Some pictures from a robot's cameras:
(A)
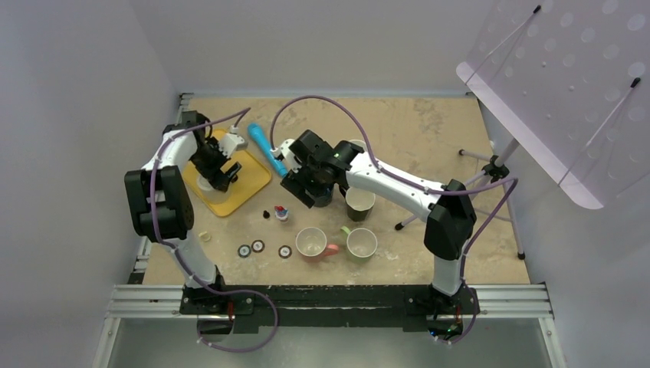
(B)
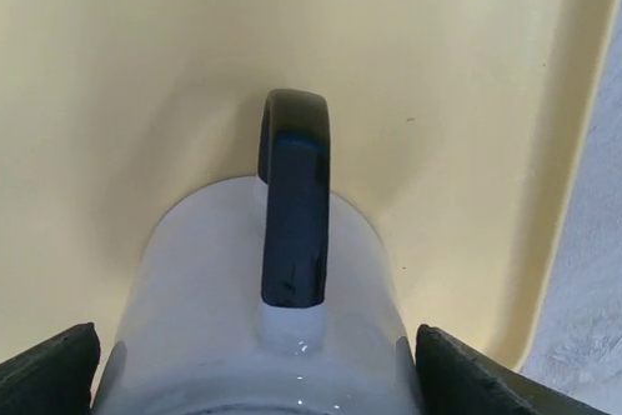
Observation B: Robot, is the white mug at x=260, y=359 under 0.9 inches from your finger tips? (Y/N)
N.
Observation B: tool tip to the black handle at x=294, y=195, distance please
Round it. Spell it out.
Two inches.
